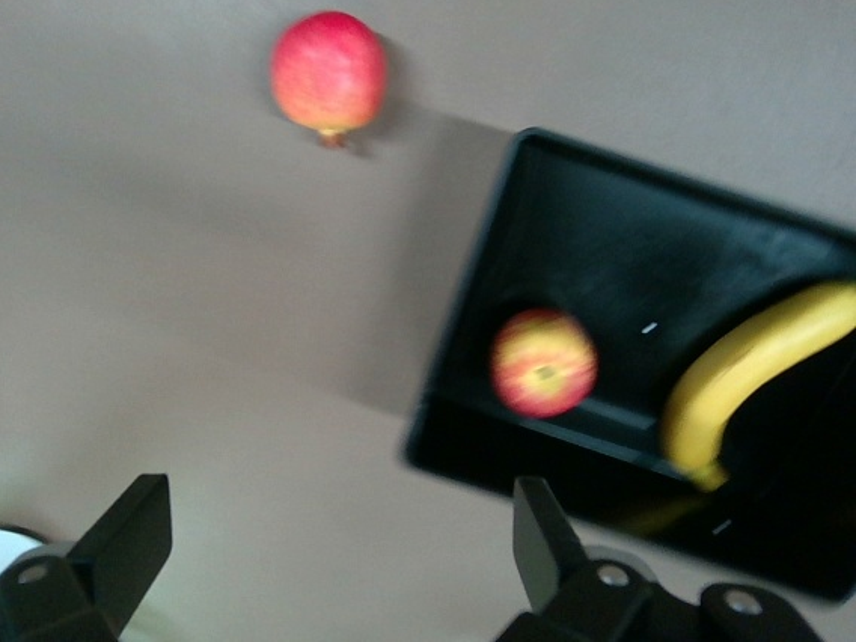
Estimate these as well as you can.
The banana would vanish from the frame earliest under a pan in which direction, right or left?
left
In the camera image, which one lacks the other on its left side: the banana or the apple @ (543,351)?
the apple
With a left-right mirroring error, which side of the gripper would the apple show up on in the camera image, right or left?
left
